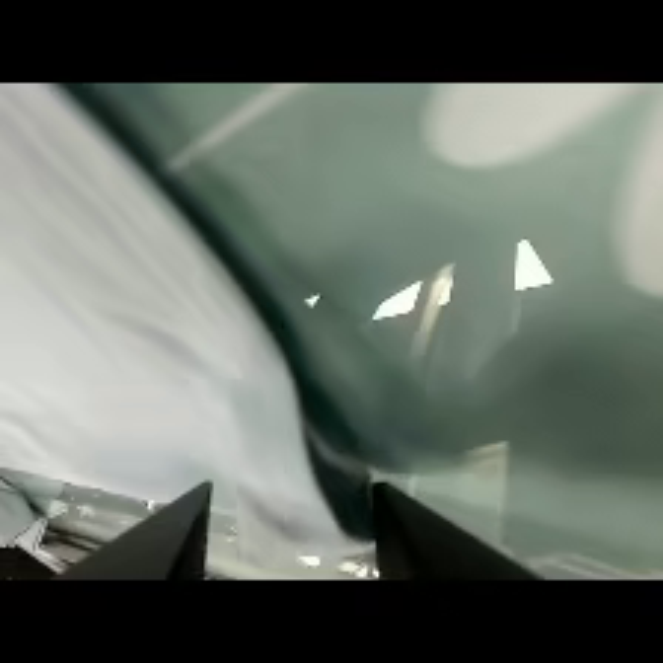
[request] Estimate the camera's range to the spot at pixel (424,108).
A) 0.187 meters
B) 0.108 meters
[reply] B) 0.108 meters
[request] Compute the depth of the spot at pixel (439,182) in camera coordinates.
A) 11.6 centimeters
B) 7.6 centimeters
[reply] A) 11.6 centimeters
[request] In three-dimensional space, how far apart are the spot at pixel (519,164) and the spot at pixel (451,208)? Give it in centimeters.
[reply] 1.5 centimeters.
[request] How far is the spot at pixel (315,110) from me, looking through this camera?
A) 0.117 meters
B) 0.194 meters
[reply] A) 0.117 meters
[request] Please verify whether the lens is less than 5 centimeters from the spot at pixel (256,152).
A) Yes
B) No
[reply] B) No
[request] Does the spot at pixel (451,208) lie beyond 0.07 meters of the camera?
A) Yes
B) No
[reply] A) Yes
